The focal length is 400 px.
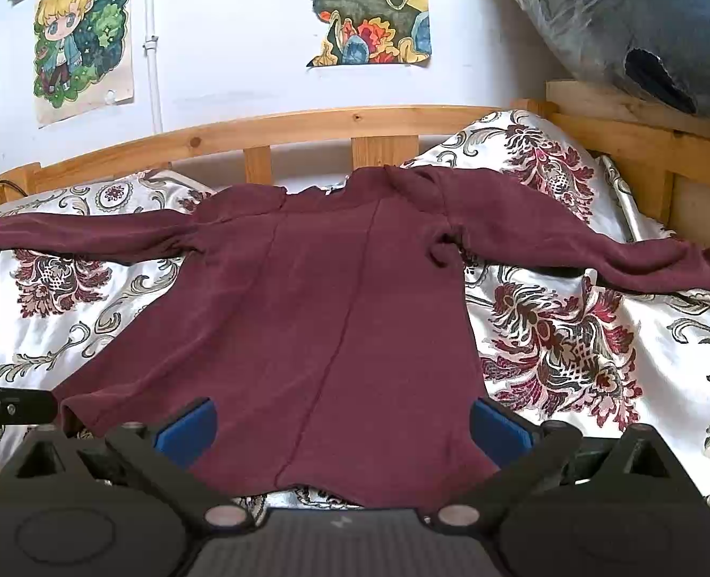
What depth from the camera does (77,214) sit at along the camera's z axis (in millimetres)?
488

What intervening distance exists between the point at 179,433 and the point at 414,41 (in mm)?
753

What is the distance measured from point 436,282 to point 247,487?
0.269 meters

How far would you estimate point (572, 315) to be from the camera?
286 mm

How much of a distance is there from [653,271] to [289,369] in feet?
1.182

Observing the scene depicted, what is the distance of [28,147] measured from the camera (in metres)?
0.598

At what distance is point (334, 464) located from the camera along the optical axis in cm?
21.8

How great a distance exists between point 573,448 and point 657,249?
36.1cm

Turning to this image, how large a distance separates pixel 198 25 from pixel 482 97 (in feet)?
1.830

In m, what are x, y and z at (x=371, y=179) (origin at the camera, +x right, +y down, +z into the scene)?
(0.024, -0.156, 0.550)

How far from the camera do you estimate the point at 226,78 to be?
2.063 ft

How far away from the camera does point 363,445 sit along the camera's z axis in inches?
9.11

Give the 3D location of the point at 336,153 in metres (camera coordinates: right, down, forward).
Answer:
(-0.032, -0.237, 0.668)

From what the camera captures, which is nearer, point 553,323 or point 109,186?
point 553,323

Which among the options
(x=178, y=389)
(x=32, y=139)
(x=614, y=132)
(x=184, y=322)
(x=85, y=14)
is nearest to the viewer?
(x=178, y=389)

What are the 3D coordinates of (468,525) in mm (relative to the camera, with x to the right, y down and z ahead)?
(18, 37, 52)

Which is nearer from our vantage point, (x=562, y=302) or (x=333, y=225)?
(x=562, y=302)

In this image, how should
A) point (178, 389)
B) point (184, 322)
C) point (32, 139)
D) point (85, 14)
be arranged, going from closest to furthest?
point (178, 389) < point (184, 322) < point (85, 14) < point (32, 139)

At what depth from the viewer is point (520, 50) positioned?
643mm

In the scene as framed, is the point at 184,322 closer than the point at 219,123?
Yes

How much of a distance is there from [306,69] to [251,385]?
1.931ft

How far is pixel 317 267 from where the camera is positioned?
421 mm

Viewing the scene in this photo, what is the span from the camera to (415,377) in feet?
0.926
